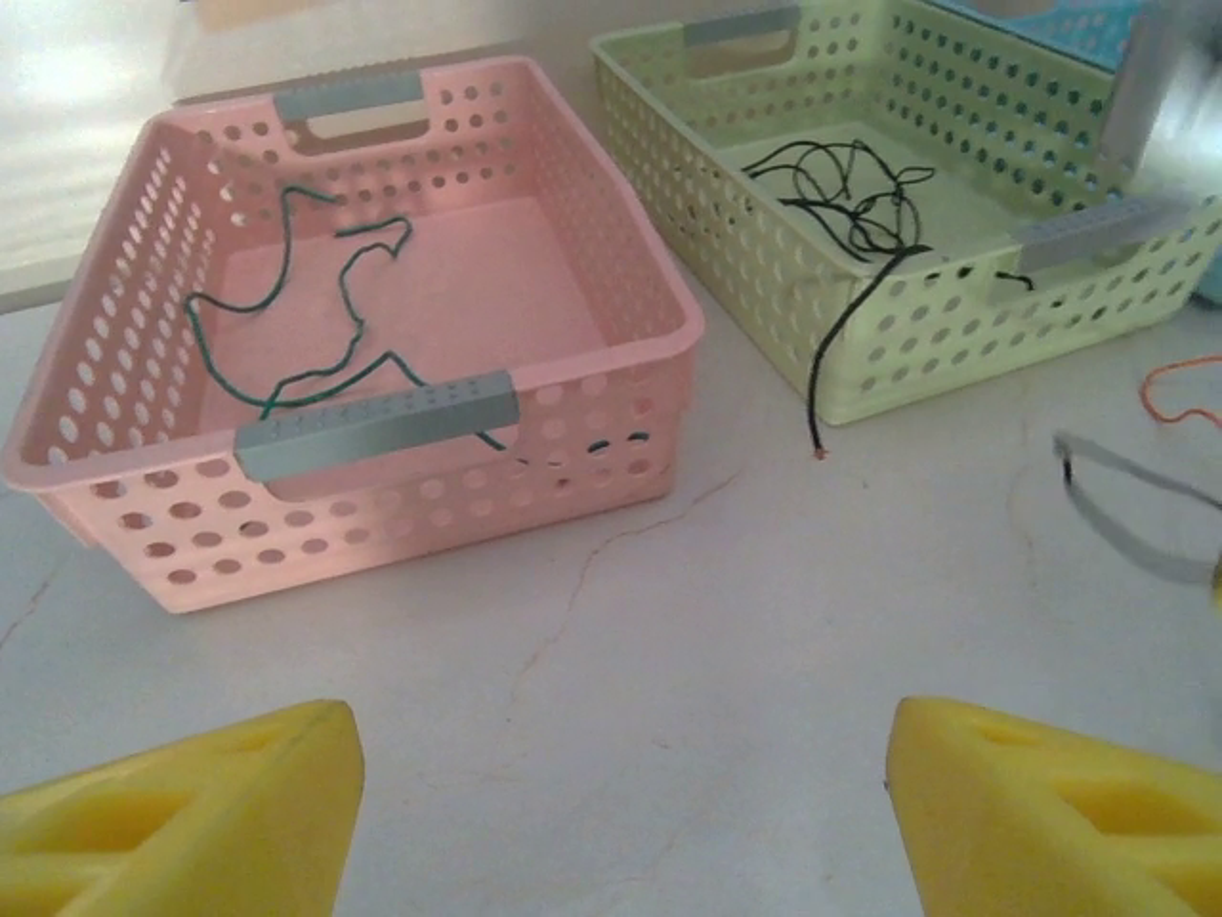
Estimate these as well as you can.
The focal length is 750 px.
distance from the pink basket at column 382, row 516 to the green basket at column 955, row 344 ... 9 inches
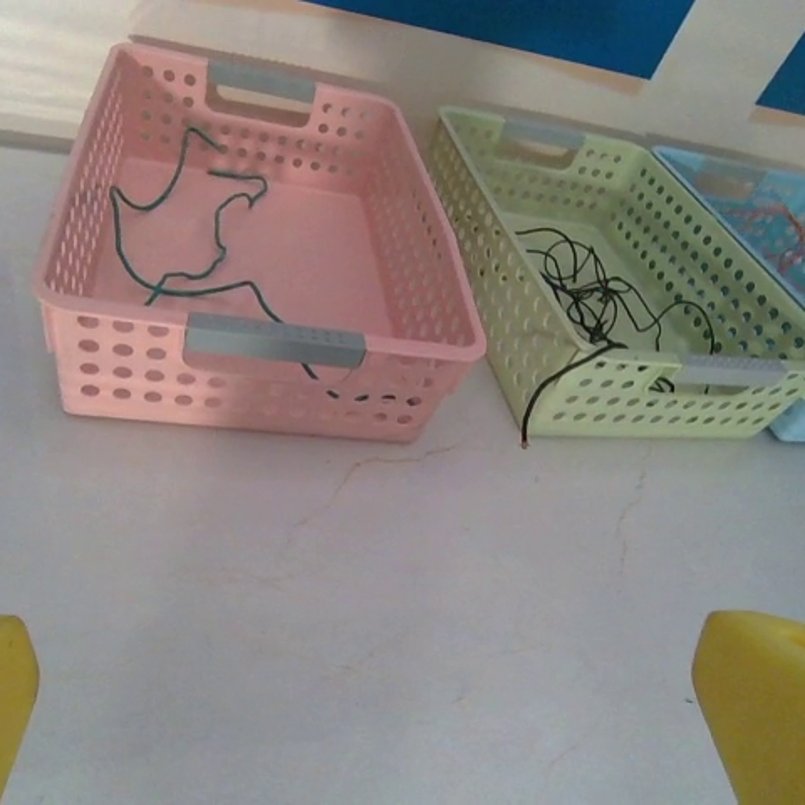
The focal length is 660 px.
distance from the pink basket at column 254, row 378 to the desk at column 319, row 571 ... 4 inches
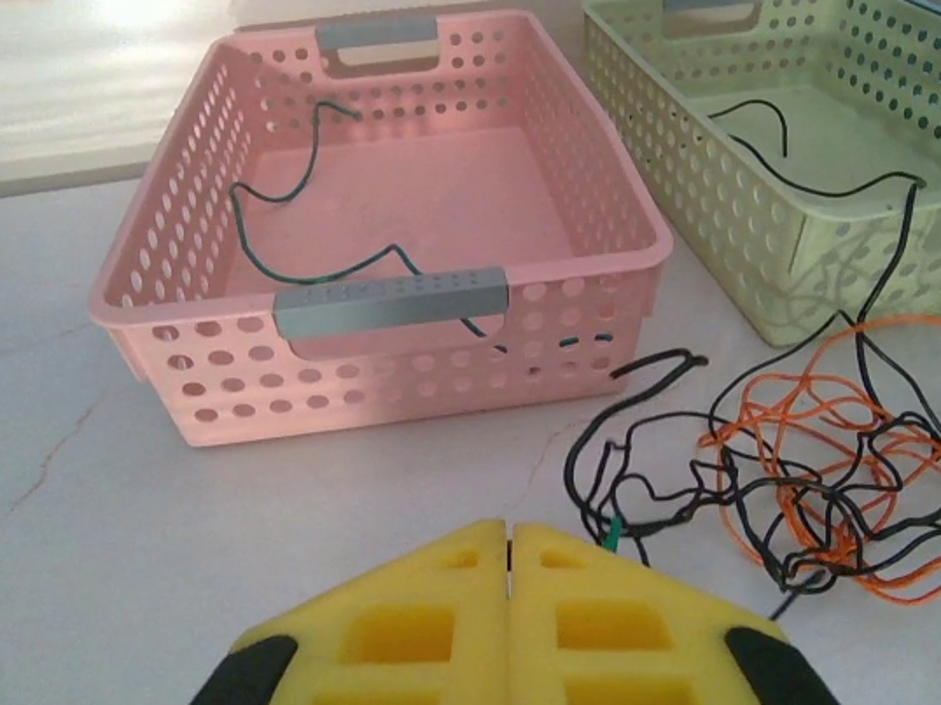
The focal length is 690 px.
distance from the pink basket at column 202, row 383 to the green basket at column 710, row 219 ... 10 inches
